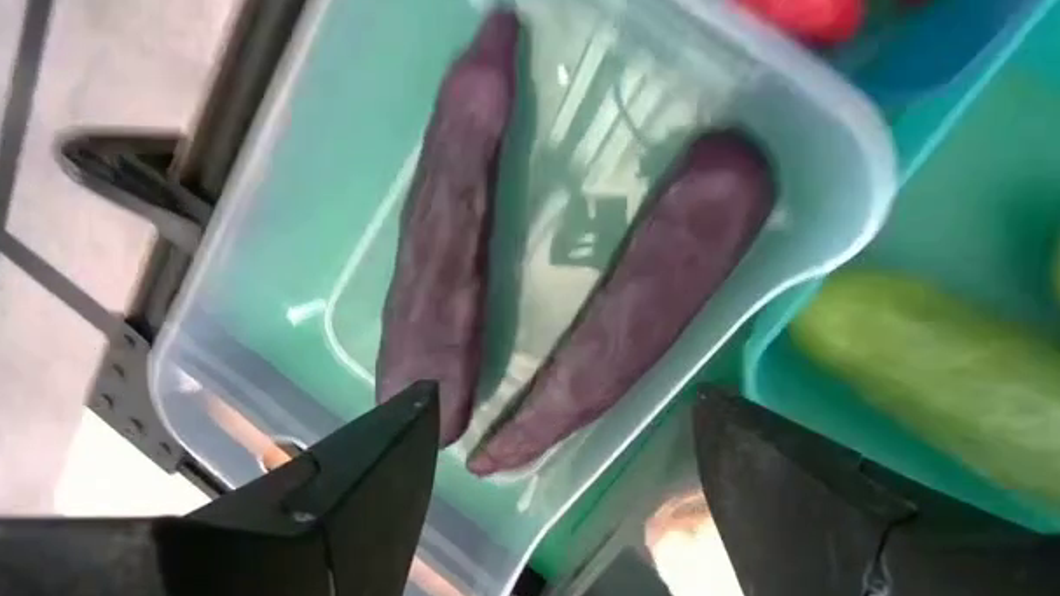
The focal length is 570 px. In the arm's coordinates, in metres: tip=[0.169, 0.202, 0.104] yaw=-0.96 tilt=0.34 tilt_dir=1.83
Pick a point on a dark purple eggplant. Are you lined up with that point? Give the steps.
Dark purple eggplant: pixel (702, 219)
Where the gripper would land: (624, 319)
Gap right in the image ≈ 0.021 m
Gap up in the image ≈ 0.030 m
Image right, in the arm's axes = (cos(yaw), sin(yaw)) = (cos(-0.96), sin(-0.96)) = (0.574, -0.819)
Image up, in the arm's axes = (-sin(yaw), cos(yaw)) = (0.819, 0.574)
Move = gap right × image right + gap up × image up = 0.021 × (0.574, -0.819) + 0.030 × (0.819, 0.574) = (0.037, 0.000) m
New position = tip + move = (0.169, 0.202) + (0.037, 0.000) = (0.206, 0.202) m
Length of the move = √(0.037² + 0.000²) = 0.037 m
Lined up (within 0.02 m)? 0.037 ≥ 0.02, so no
